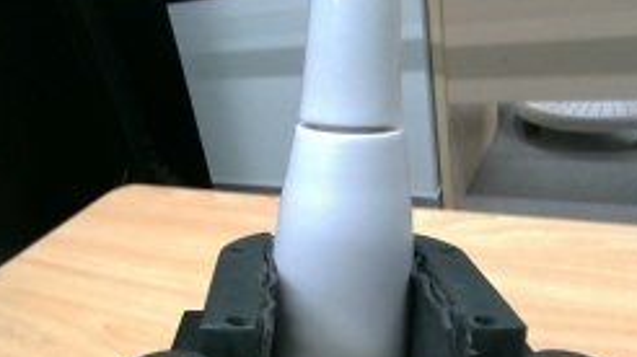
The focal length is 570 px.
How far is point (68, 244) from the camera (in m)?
0.49
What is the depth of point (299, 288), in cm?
9.1
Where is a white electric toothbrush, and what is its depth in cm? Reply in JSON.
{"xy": [345, 213], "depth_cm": 8.7}
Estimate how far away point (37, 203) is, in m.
1.35
